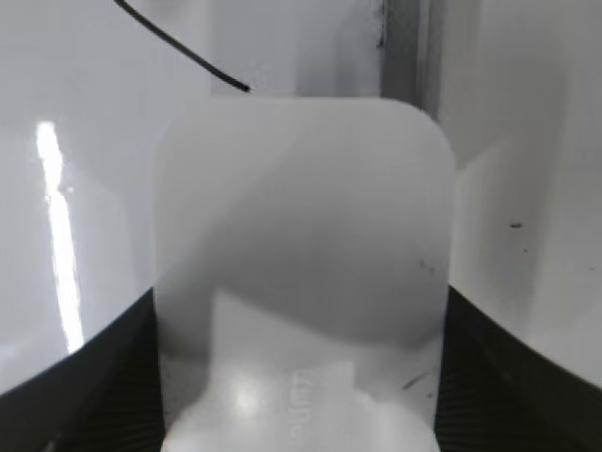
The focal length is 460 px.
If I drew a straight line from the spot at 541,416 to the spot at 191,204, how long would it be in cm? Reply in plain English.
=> Roughly 6.8 cm.
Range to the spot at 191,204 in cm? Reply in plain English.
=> 9.1 cm or so.
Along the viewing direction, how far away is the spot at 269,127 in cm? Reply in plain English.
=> Its depth is about 8.9 cm.
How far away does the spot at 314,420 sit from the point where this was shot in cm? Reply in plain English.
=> Maybe 10.0 cm.
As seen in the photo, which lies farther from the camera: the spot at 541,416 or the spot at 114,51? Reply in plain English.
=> Farther: the spot at 114,51
